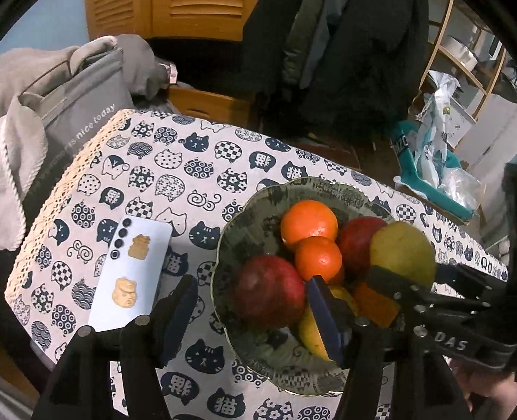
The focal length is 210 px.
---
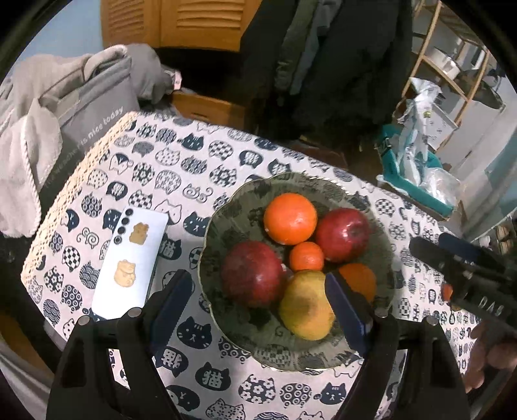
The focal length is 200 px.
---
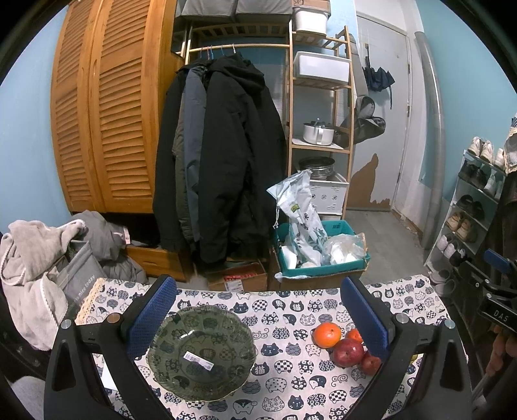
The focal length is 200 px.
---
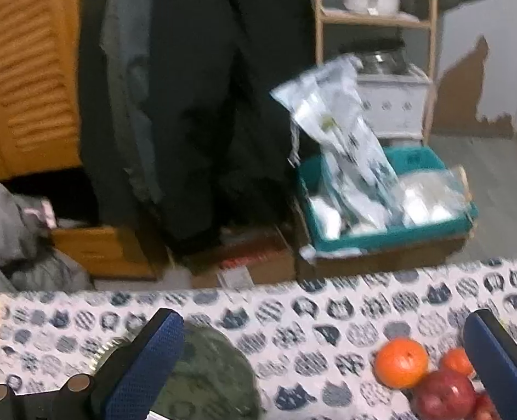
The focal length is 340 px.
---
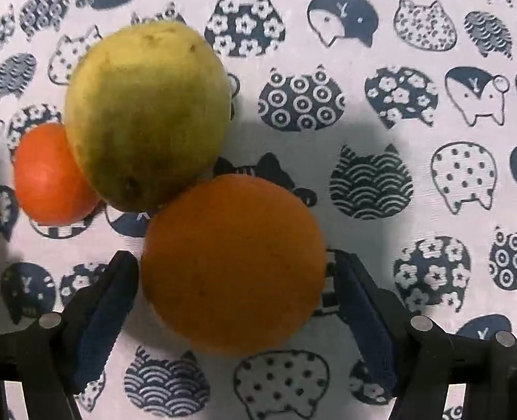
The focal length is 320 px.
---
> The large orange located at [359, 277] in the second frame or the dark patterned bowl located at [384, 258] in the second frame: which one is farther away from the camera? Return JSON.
{"result": "dark patterned bowl"}
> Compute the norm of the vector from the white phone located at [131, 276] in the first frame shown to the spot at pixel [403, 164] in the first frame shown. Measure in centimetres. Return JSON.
{"result_cm": 61.5}
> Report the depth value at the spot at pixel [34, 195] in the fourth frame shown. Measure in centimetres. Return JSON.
{"result_cm": 91.3}
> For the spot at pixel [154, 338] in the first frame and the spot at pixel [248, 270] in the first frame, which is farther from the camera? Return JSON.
{"result": "spot at pixel [248, 270] in the first frame"}
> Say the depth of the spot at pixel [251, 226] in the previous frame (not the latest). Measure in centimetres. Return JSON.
{"result_cm": 96.2}
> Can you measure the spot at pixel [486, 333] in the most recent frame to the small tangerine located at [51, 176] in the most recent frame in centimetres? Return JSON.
{"result_cm": 20.5}
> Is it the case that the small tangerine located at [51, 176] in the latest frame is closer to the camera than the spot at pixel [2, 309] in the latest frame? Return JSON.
{"result": true}
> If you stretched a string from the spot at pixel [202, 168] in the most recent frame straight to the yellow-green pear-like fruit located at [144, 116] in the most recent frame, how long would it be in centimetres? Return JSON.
{"result_cm": 2.7}
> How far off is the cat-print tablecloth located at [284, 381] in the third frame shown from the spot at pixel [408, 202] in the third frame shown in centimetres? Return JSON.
{"result_cm": 196.1}
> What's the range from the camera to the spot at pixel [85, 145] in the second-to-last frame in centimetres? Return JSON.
{"result_cm": 64.3}
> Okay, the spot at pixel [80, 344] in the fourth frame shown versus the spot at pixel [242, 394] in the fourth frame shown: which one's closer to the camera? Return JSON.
{"result": "spot at pixel [242, 394] in the fourth frame shown"}
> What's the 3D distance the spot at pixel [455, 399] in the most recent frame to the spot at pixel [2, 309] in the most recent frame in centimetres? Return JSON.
{"result_cm": 24.1}
